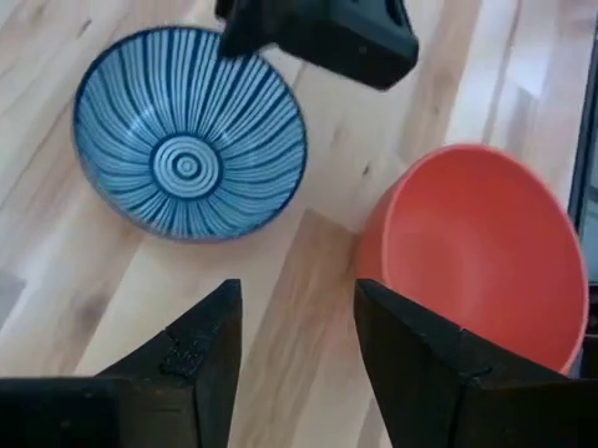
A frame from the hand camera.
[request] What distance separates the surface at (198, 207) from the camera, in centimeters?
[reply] 24.0
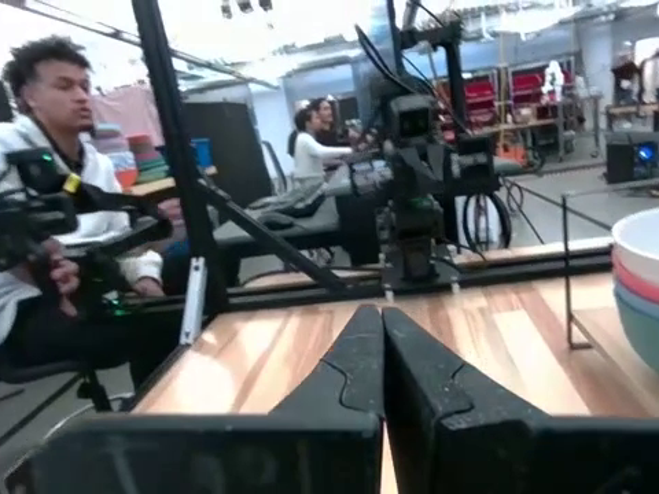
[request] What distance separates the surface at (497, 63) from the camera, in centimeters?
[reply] 452.0
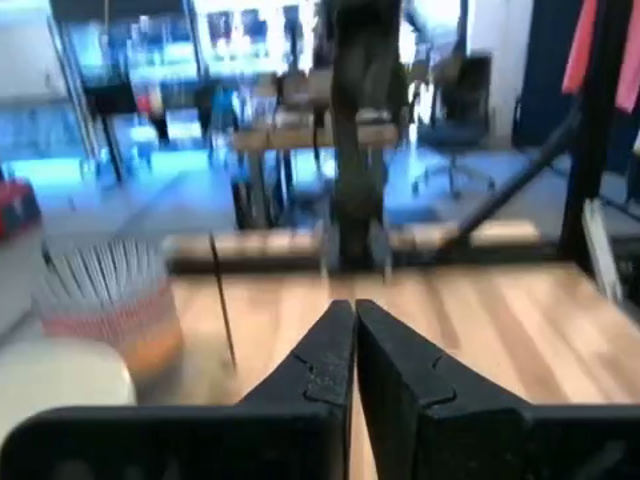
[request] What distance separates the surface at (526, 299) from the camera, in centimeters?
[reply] 68.7
